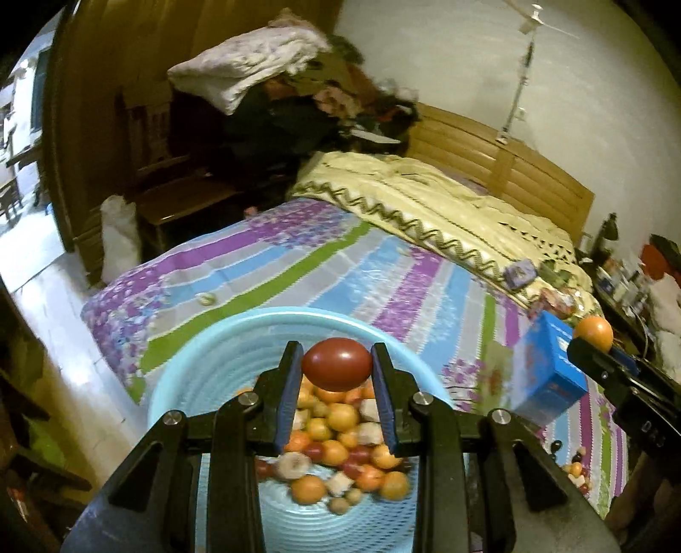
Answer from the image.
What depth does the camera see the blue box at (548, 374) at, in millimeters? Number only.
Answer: 256
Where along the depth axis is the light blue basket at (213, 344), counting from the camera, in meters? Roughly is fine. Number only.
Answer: 0.28
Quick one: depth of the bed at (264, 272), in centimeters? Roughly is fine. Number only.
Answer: 56
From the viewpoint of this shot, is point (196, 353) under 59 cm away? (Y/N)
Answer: Y
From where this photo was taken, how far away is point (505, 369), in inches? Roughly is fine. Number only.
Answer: 16
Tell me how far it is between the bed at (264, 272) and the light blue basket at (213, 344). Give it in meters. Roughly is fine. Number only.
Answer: 0.29
